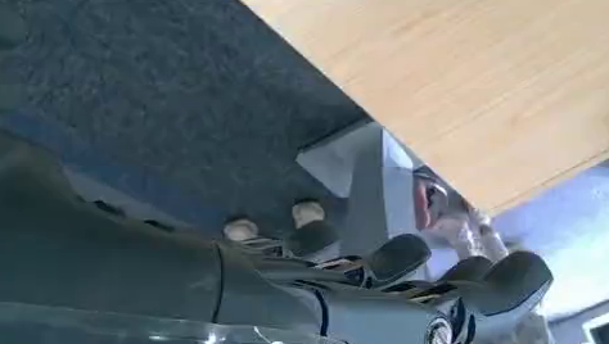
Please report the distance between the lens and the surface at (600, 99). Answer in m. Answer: 0.49
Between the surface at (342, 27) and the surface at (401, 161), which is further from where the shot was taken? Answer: surface at (401, 161)
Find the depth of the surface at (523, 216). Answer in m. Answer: 2.15
